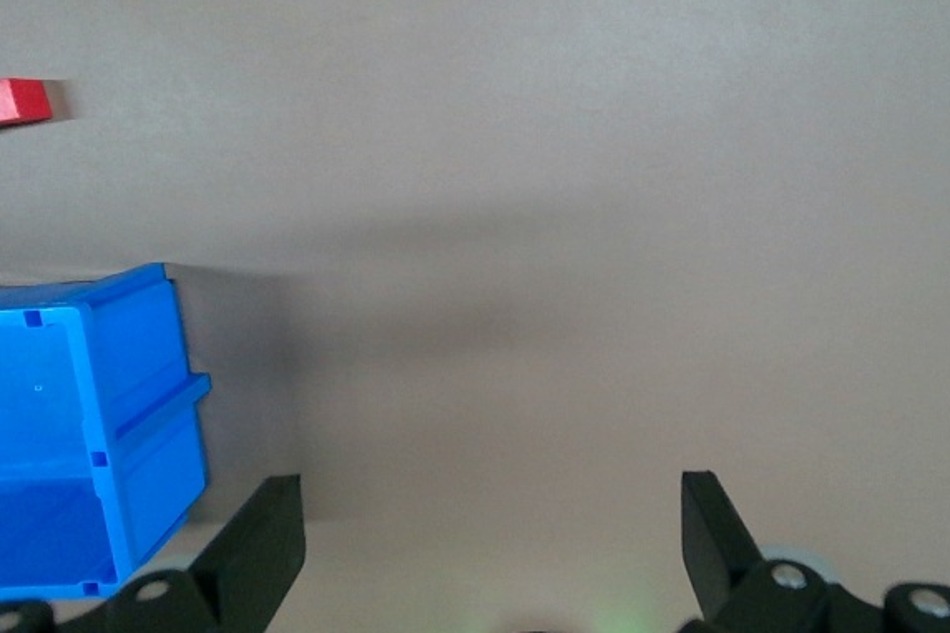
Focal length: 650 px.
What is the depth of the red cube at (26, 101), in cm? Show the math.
True span ≈ 3.8 cm
Endpoints: (26, 80), (26, 122)
Span in the image = 122 - 80 = 42 px
Depth = focal length × true span / span in the image = 650 × 3.8 / 42 = 58.8 cm
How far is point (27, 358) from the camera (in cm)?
63.5
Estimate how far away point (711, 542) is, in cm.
12.1
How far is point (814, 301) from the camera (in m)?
0.601
